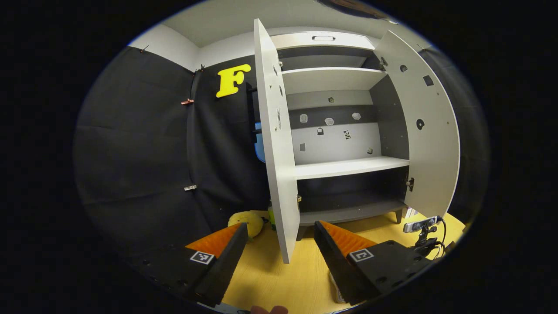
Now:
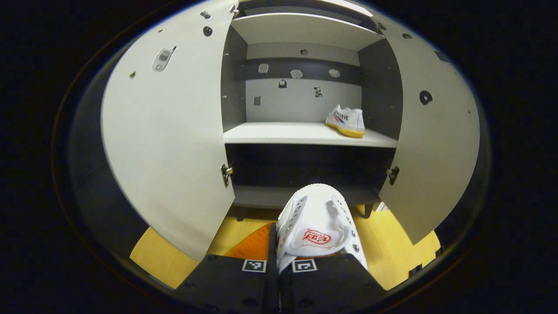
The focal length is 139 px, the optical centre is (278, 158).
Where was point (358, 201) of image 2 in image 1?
[390, 210]
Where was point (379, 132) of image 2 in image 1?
[395, 157]
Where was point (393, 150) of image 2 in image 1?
[407, 167]
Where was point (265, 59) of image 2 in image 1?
[303, 109]
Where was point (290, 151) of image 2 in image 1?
[332, 184]
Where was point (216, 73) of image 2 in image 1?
[288, 128]
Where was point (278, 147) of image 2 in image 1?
[323, 181]
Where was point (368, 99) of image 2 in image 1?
[384, 133]
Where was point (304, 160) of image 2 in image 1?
[343, 190]
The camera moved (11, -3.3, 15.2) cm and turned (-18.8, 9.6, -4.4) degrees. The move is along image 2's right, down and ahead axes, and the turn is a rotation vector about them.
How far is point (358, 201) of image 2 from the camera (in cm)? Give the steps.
In image 1: (390, 210)
Lens distortion: too large to triangulate
Depth ≈ 34.4 cm
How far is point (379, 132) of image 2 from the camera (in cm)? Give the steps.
In image 1: (395, 157)
Lens distortion: too large to triangulate
Depth ≈ 38.3 cm
